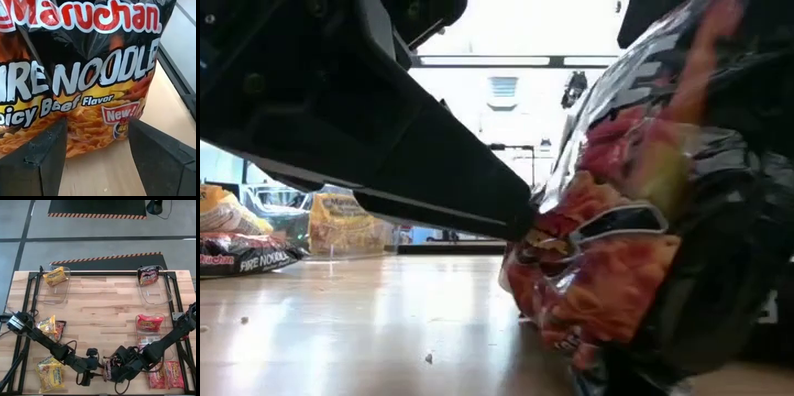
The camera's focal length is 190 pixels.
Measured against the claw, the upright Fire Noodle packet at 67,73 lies left.
